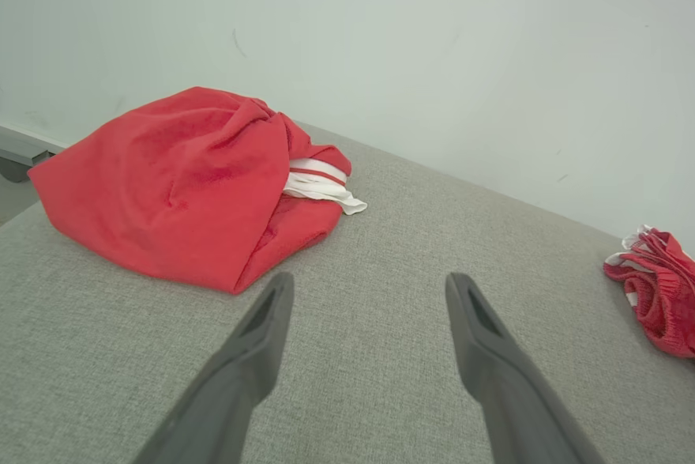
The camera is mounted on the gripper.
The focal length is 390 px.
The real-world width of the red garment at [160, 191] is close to 5.9 inches.
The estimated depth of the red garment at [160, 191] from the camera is 9.1 inches.
